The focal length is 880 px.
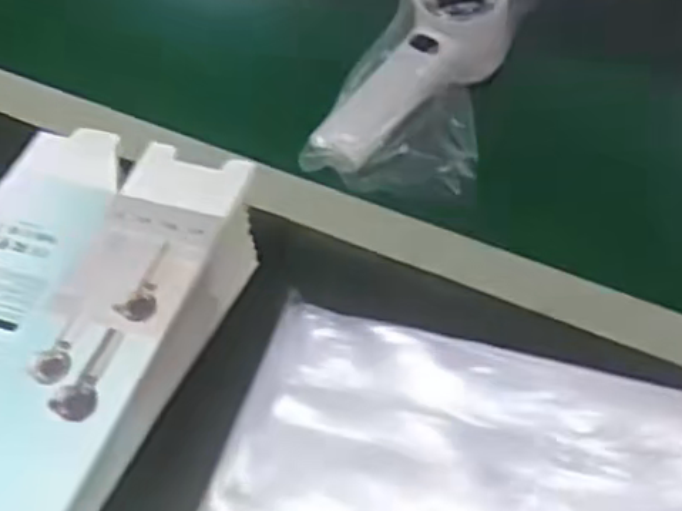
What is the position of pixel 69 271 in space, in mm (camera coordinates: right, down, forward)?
(-120, 7, 396)

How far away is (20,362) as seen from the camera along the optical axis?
1.211 ft

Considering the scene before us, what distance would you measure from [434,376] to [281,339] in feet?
0.240

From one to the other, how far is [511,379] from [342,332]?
0.082m

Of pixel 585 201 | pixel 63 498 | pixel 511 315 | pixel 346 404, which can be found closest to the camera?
pixel 63 498

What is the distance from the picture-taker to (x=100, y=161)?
43.3 cm

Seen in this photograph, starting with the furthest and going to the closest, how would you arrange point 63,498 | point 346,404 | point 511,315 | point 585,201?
1. point 585,201
2. point 511,315
3. point 346,404
4. point 63,498

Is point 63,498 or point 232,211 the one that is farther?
point 232,211

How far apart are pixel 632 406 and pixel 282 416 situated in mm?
153

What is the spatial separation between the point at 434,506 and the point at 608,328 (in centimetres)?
13.4

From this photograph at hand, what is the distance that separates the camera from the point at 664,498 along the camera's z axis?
339mm

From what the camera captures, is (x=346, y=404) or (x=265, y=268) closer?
(x=346, y=404)

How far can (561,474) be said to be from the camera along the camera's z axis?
1.139 feet

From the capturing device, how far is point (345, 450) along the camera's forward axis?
1.195ft

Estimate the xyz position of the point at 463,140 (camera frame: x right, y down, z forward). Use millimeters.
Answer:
(71, -67, 502)

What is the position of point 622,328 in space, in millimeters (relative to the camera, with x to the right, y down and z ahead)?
(135, 35, 412)

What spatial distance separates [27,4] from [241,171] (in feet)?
1.962

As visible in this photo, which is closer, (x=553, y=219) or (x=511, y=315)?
(x=511, y=315)

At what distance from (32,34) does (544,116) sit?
23.60 inches

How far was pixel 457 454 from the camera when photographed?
360 millimetres

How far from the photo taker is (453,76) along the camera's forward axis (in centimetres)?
50.1

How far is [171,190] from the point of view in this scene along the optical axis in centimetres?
42.0

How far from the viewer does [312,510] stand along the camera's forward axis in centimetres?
34.2
